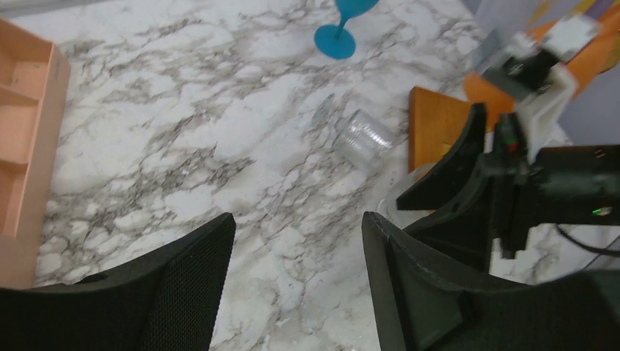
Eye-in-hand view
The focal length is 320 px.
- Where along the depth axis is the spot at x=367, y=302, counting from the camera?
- 40.5 centimeters
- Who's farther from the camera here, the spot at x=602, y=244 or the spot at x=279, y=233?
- The spot at x=602, y=244
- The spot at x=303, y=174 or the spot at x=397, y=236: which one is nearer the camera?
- The spot at x=397, y=236
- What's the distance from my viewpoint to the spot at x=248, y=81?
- 47.9 centimeters
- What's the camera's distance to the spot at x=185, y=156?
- 41.7 centimeters
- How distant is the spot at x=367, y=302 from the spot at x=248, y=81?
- 35.7 centimeters
